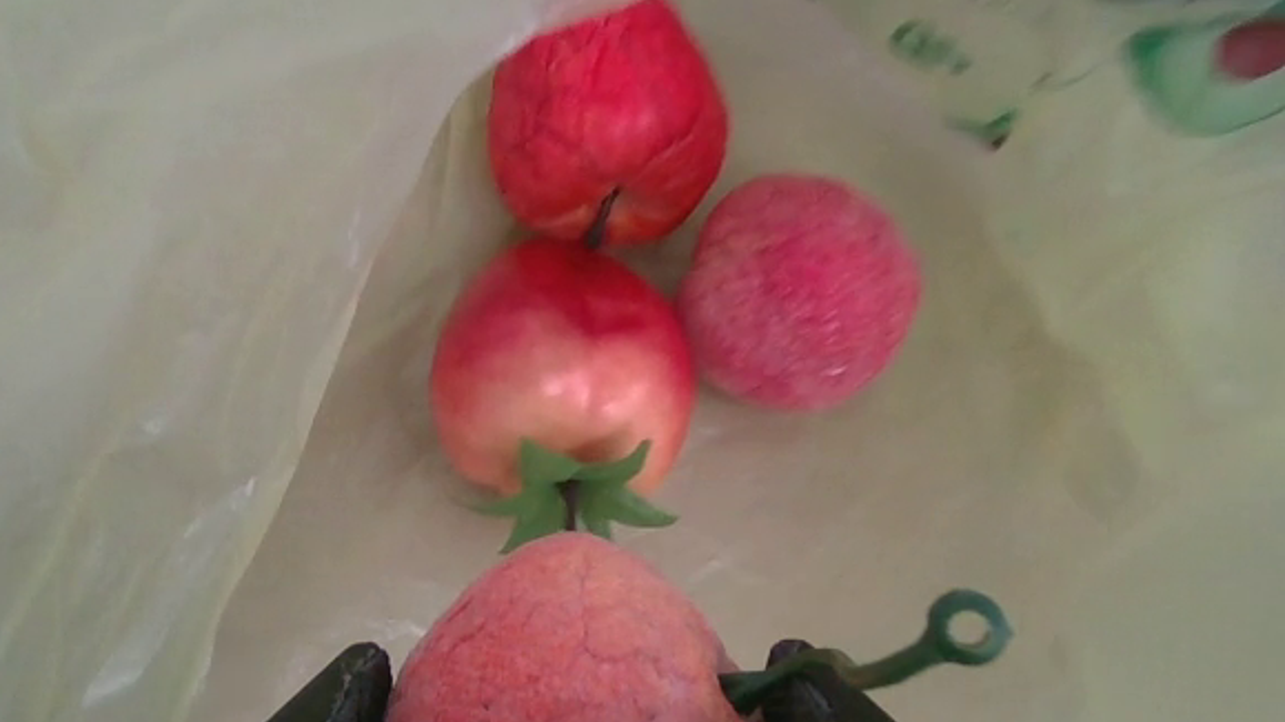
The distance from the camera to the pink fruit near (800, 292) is 0.193 m.
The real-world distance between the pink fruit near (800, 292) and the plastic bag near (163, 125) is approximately 0.166 m.
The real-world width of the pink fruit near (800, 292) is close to 0.054 m.
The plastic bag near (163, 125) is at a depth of 0.223 m.
